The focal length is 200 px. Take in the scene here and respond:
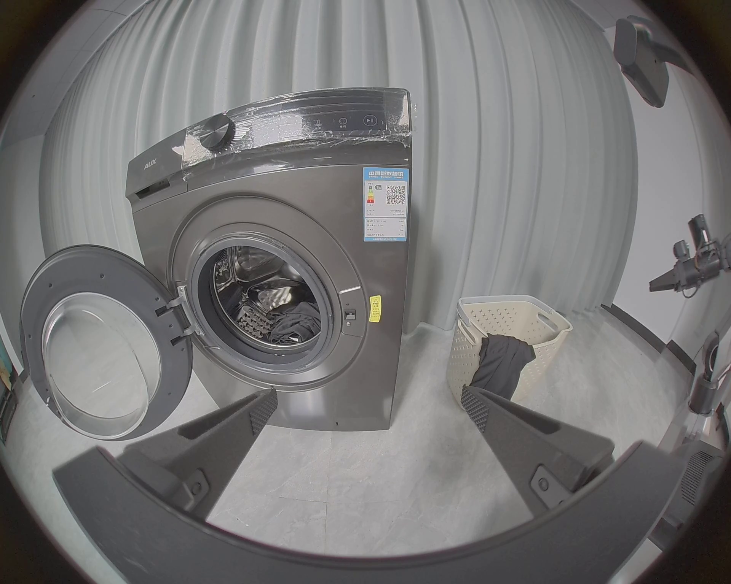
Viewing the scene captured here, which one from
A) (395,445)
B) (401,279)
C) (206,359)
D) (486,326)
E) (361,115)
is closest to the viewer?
(361,115)

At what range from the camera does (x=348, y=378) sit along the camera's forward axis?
16.96 inches

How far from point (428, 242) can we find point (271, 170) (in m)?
0.763

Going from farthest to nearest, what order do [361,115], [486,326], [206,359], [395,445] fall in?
1. [486,326]
2. [395,445]
3. [206,359]
4. [361,115]

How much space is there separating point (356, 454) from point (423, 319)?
2.544 ft

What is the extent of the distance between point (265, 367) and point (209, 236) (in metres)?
0.318

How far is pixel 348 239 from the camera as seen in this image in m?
0.297

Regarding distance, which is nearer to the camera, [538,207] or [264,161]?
[264,161]

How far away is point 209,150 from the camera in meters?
0.217

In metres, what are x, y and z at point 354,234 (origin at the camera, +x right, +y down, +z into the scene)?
(-0.016, -0.087, 0.294)

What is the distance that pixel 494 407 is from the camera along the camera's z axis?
65 millimetres

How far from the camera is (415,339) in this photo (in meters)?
1.000

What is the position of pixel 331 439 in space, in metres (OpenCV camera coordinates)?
(-0.109, 0.479, 0.539)

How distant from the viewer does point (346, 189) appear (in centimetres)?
26.4

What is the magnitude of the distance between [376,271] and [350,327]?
0.413 feet

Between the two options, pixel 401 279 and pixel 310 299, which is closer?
pixel 401 279

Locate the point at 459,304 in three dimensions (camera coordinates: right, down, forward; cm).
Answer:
(31.3, 4.2, 61.7)

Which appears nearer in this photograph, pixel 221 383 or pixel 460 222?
pixel 221 383

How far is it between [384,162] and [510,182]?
83.8 centimetres

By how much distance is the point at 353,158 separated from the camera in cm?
24.4

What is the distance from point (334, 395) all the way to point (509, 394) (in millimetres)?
478

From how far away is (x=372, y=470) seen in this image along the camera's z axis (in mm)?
447

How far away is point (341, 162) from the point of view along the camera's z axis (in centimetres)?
24.6
